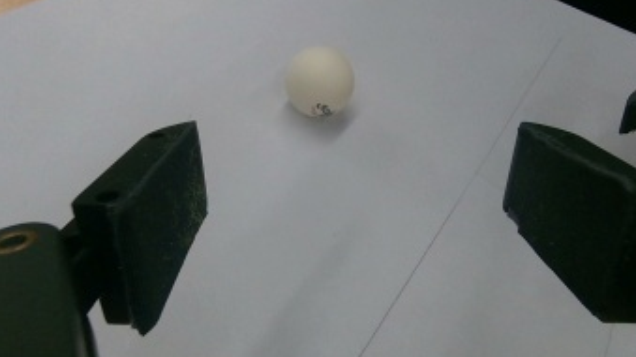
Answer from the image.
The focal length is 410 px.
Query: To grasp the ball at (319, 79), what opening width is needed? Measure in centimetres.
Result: 3.8cm
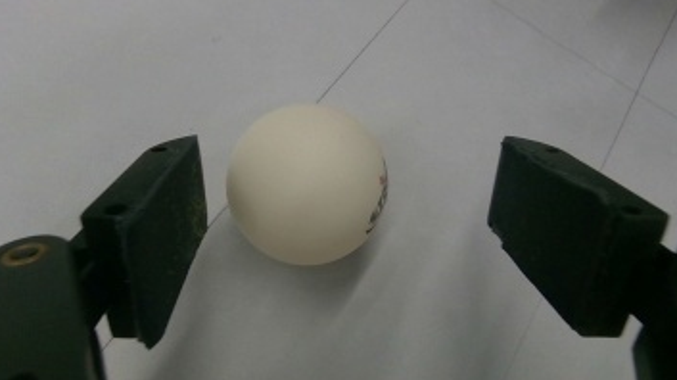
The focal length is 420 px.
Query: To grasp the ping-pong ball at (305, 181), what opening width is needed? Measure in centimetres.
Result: 3.6cm
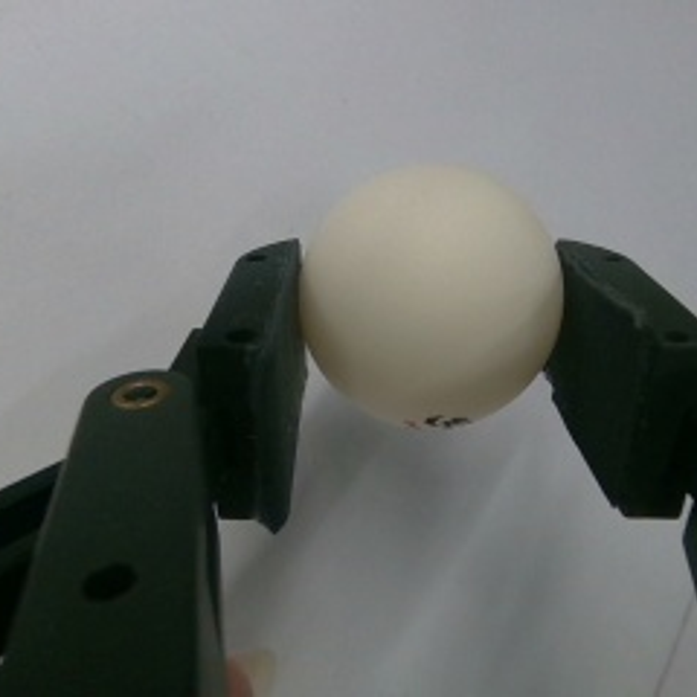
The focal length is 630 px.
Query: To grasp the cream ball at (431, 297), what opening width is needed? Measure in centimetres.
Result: 3.7cm
